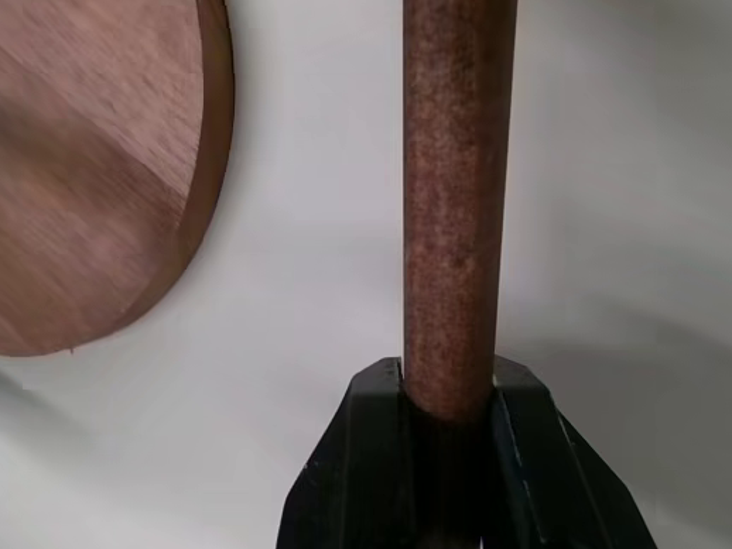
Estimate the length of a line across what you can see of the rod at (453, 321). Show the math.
Actual span ≈ 1.2 cm
Edge pixels: (404, 321), (495, 321)
Span in pixels = 495 - 404 = 91 px
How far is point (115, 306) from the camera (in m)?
0.148
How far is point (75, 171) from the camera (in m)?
0.140
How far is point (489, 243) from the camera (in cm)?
6.8
